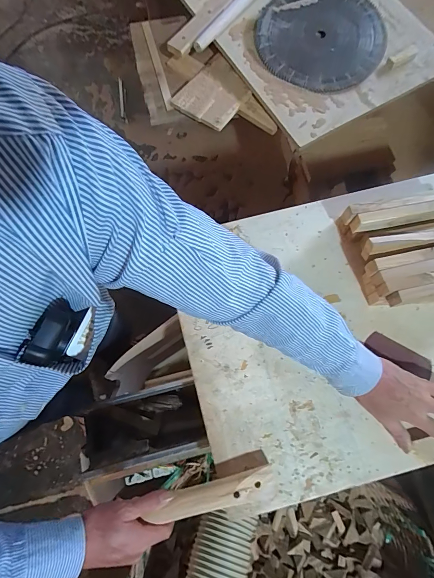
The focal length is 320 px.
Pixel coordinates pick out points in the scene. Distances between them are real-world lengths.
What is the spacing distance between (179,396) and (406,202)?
0.642m

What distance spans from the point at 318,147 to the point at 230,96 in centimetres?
39.1

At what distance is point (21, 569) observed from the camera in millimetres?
375

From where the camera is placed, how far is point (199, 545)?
0.927 meters

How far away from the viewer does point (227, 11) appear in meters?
0.879

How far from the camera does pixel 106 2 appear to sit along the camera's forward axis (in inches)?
84.41

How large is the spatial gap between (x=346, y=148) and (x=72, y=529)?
3.968 feet

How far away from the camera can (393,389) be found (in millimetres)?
479

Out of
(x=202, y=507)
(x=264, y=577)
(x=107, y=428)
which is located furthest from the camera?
(x=264, y=577)

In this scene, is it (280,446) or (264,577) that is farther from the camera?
(264,577)

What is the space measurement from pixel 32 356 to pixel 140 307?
133.5 cm

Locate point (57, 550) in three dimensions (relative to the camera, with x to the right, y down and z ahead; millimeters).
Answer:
(-202, 332, 401)

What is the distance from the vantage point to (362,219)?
21.97 inches

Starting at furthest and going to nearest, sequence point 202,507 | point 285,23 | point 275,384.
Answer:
point 285,23, point 275,384, point 202,507

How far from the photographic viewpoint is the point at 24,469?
1.285 meters

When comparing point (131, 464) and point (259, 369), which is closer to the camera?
point (259, 369)

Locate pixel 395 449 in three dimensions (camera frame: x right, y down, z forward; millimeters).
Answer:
(290, 261, 514)

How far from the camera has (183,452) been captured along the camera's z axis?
2.148 feet

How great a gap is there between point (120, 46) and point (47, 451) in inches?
90.72

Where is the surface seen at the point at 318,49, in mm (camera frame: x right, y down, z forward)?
(272, -640, 845)

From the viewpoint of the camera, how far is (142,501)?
0.466 m

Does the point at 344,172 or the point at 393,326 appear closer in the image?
the point at 393,326

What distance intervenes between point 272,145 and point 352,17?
770 mm
